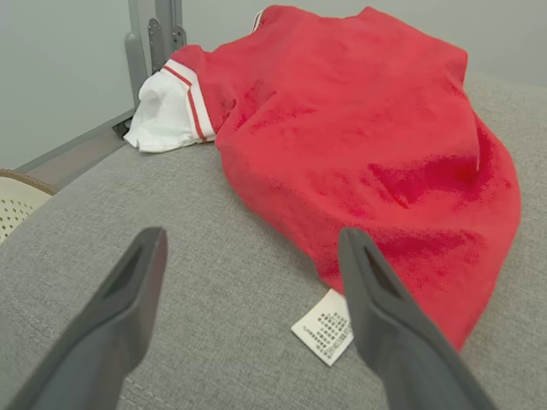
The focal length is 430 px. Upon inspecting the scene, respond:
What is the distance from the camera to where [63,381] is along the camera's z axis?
0.068 metres

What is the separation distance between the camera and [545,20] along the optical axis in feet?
2.081

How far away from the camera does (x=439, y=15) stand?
677 mm

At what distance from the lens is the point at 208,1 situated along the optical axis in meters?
0.797

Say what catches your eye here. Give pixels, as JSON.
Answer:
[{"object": "cushion", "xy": [75, 254]}, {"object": "label", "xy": [325, 328]}, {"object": "garment", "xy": [363, 143]}]
